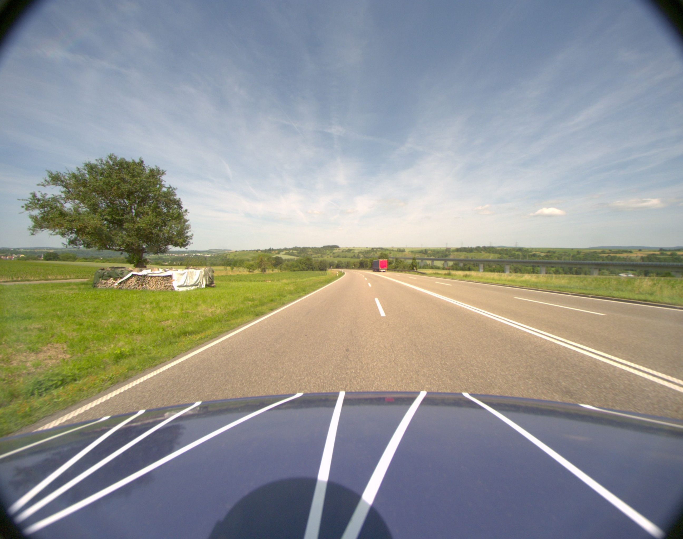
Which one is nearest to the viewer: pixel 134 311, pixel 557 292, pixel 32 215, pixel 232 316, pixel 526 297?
pixel 232 316

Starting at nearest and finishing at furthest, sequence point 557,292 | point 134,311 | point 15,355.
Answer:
point 15,355 → point 134,311 → point 557,292

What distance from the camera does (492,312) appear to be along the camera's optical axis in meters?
8.54

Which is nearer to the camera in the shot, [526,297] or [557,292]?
[526,297]

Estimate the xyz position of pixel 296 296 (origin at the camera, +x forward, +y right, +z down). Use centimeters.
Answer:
(1429, -275, 147)

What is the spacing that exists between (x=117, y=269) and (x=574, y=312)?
2983 cm

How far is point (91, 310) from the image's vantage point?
32.9 ft

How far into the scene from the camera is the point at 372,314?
842 cm

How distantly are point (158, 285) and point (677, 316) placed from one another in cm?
2561

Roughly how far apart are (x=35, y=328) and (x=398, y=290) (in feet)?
52.6

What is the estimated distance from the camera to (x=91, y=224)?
17.6 m

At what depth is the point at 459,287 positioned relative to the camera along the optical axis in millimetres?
18484

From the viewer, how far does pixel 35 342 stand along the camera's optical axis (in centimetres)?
569

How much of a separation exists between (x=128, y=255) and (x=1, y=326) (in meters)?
17.9

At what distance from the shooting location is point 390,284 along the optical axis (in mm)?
22596

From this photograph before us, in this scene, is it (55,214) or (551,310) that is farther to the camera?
(55,214)

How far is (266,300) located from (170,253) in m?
17.9

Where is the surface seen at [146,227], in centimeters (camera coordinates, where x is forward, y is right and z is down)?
(2013, -1647, -373)

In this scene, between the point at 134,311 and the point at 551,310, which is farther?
the point at 134,311

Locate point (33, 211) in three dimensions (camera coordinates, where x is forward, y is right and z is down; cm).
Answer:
(1716, -2210, -432)

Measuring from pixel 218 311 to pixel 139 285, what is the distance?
1211 cm

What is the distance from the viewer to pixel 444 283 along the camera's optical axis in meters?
21.6

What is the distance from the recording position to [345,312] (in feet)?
29.7
